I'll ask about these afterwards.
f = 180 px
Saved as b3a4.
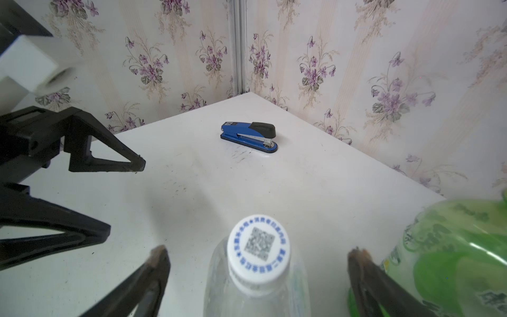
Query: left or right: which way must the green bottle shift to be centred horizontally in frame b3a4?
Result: left
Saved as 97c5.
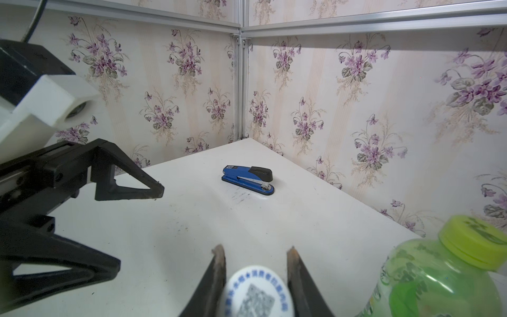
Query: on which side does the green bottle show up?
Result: right
